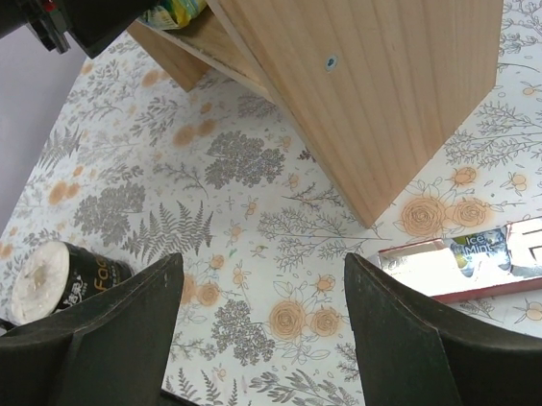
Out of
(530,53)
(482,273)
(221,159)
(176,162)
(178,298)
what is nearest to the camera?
(178,298)

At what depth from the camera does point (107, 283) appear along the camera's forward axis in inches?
17.90

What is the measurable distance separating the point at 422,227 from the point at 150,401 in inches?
12.54

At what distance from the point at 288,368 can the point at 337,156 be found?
0.224m

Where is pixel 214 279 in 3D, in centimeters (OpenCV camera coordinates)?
(-6.7, 9.2, 44.7)

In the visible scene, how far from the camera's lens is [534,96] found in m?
0.370

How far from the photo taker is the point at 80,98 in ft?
2.530

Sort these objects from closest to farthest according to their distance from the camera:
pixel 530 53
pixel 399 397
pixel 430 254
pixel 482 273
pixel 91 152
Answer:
pixel 399 397 < pixel 482 273 < pixel 430 254 < pixel 530 53 < pixel 91 152

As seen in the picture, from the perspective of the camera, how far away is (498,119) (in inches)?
14.82

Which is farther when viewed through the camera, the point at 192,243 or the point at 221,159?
the point at 221,159

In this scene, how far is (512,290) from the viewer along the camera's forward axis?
30.1 centimetres

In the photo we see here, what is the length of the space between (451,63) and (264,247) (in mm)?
257

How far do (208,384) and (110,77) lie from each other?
0.622 m

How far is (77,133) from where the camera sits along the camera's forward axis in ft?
2.357

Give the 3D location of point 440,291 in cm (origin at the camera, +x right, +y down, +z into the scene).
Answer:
(13.6, 7.1, 30.0)

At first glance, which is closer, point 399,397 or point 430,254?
point 399,397

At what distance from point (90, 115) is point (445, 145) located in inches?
24.92

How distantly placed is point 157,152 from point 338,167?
1.298ft

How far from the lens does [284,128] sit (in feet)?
1.617

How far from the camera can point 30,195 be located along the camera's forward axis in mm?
708

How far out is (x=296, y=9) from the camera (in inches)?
6.64

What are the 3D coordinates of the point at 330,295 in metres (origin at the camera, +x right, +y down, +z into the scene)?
(0.060, 0.093, 0.379)

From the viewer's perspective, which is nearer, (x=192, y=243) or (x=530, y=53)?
(x=530, y=53)
